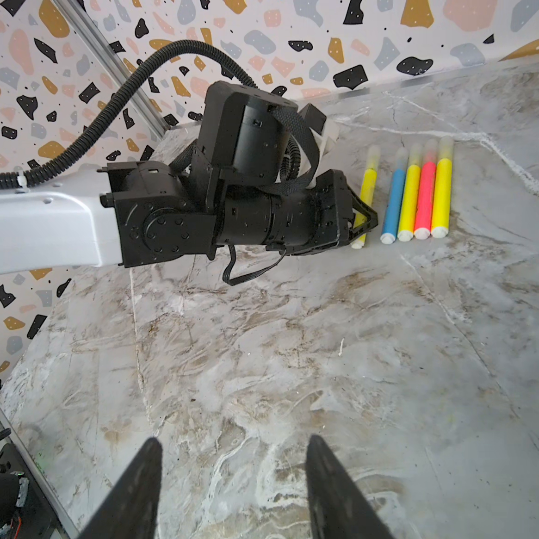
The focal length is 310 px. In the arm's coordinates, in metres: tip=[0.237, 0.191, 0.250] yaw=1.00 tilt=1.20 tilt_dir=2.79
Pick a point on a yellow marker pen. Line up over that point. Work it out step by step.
Yellow marker pen: at (414, 170)
Where the gripper would land: (372, 504)
Error right in the image ≈ 0.138 m
Error up in the image ≈ 0.306 m
Image right, in the arm's axes = (cos(yaw), sin(yaw)) = (cos(1.00), sin(1.00)) = (0.540, 0.841)
Image up, in the arm's axes = (-sin(yaw), cos(yaw)) = (-0.841, 0.540)
Move = error right * image right + error up * image up = 0.138 * (0.540, 0.841) + 0.306 * (-0.841, 0.540) = (-0.183, 0.281) m
Goal = tip + move = (0.237, 0.191) + (-0.183, 0.281) = (0.054, 0.472) m
Distance to move = sqrt((-0.183)^2 + 0.281^2) = 0.335 m
Already lined up (within 0.02 m)? 0.335 >= 0.02, so no
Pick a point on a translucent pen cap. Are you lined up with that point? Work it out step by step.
Translucent pen cap: at (445, 147)
Where the gripper would land: (372, 504)
Error right in the image ≈ 0.177 m
Error up in the image ≈ 0.322 m
Image right, in the arm's axes = (cos(yaw), sin(yaw)) = (cos(1.00), sin(1.00)) = (0.540, 0.841)
Image up, in the arm's axes = (-sin(yaw), cos(yaw)) = (-0.841, 0.540)
Move = error right * image right + error up * image up = 0.177 * (0.540, 0.841) + 0.322 * (-0.841, 0.540) = (-0.175, 0.323) m
Goal = tip + move = (0.237, 0.191) + (-0.175, 0.323) = (0.062, 0.514) m
Distance to move = sqrt((-0.175)^2 + 0.323^2) = 0.367 m
Lined up (within 0.02 m)? 0.367 >= 0.02, so no
